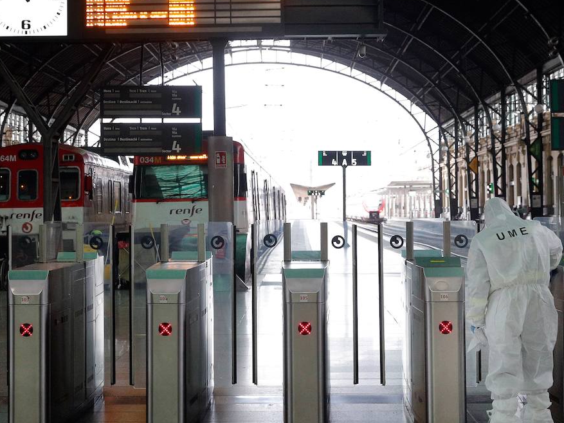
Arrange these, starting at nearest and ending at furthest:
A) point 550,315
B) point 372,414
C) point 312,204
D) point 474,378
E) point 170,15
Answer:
1. point 550,315
2. point 372,414
3. point 474,378
4. point 170,15
5. point 312,204

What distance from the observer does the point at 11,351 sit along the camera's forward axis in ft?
18.3

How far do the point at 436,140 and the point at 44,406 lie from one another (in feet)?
160

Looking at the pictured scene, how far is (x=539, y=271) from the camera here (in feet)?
17.0

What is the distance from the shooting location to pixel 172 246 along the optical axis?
33.7 ft

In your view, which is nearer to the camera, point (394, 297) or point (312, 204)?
point (394, 297)

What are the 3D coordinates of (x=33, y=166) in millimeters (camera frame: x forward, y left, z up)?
(17887, 5610, 1026)

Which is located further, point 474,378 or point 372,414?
point 474,378

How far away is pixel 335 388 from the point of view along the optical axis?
23.3ft

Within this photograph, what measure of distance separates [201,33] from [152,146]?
6397mm

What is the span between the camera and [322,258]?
6.25m

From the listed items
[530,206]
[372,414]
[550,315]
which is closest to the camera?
[550,315]

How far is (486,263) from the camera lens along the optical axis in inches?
207

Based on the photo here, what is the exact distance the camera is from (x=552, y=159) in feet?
104

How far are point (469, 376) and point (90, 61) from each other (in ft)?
102

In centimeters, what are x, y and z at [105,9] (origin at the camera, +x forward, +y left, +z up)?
(899, 201, 230)

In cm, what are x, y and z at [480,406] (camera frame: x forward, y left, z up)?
(642, -160, -157)

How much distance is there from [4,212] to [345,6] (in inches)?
447

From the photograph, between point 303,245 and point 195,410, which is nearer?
point 195,410

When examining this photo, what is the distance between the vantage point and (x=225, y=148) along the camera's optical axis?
11.9 meters

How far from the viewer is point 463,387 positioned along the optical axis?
5482mm

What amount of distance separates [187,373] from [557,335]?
2.68 meters

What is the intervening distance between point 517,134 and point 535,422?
106 feet
